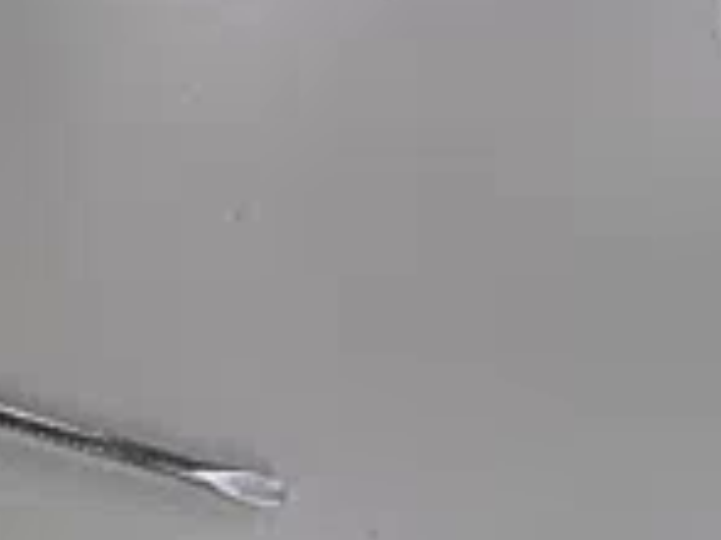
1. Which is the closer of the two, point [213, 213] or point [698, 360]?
point [213, 213]
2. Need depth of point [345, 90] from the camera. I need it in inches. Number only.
12.0
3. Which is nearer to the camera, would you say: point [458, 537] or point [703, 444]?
point [458, 537]
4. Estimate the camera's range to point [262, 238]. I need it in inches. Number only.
10.9
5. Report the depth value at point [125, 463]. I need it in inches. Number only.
9.1
